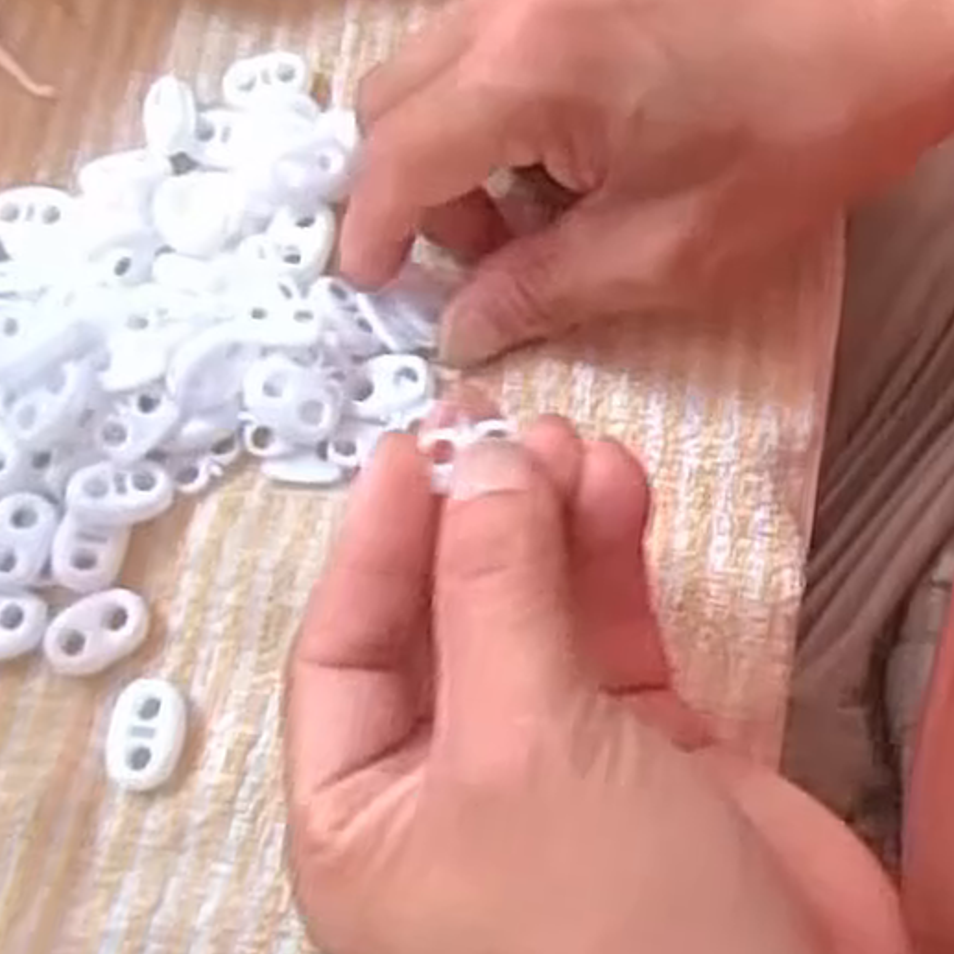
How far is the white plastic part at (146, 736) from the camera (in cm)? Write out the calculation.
Opposite edges: (146, 676), (146, 796)
Actual size ≈ 2.6 cm
Size in pixels = 796 - 676 = 120 px
Focal length ≈ 1480 px
Depth = focal length × actual size / size in pixels = 1480 × 2.6 / 120 = 32.1 cm
